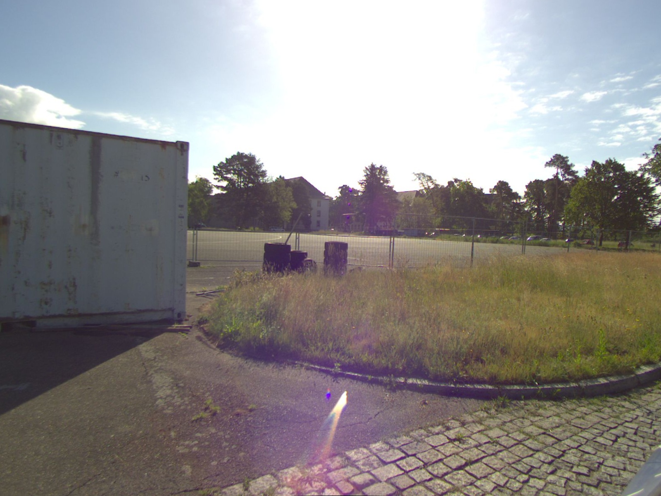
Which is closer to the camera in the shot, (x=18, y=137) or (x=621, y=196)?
(x=18, y=137)

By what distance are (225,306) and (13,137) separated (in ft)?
11.4

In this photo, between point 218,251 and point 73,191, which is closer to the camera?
point 73,191

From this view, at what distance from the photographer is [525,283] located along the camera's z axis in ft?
28.2

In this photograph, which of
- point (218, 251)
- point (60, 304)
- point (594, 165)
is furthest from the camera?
point (594, 165)

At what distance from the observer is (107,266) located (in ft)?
19.0

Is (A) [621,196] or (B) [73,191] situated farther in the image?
(A) [621,196]

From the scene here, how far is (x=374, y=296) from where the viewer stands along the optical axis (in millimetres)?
7489

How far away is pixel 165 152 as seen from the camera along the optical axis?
239 inches

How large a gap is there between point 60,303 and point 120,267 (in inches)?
33.0

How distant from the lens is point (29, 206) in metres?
5.36

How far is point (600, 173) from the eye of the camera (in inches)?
2100

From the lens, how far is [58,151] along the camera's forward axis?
5.45 m

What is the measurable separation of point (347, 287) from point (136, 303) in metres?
3.60

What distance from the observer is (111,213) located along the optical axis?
5790 millimetres

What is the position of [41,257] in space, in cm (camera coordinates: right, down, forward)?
(-375, 11, 544)

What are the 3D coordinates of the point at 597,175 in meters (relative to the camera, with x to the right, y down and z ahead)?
(35.99, -9.47, 54.11)

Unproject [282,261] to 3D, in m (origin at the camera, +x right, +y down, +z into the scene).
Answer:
(-1.20, 0.34, 10.45)

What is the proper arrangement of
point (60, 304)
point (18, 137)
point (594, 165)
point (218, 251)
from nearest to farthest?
point (18, 137) < point (60, 304) < point (218, 251) < point (594, 165)

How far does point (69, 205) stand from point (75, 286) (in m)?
1.04

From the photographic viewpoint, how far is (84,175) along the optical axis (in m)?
5.61

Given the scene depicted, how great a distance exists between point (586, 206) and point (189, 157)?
60.1m

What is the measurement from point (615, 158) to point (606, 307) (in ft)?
186
